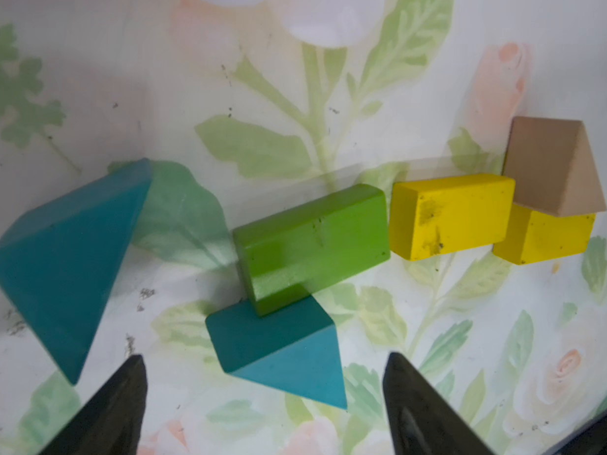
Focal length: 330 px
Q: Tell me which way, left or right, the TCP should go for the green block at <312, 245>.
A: right
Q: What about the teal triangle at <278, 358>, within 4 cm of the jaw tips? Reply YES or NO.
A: YES
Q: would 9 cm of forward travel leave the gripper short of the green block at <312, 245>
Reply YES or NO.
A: NO
